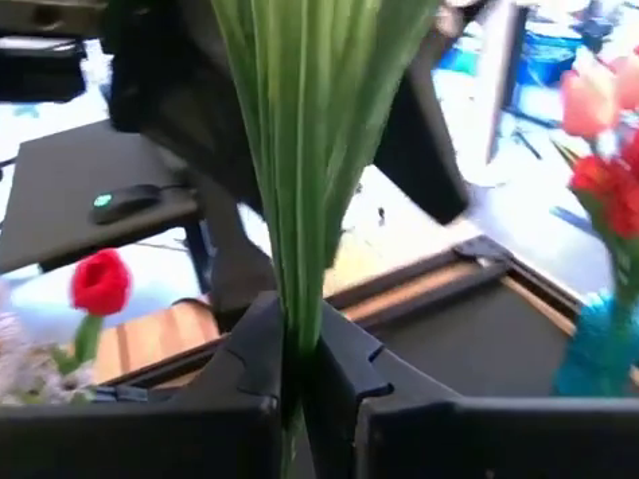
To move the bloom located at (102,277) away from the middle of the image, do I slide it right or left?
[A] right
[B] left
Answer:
B
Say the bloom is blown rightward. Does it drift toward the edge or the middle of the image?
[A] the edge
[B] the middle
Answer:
B
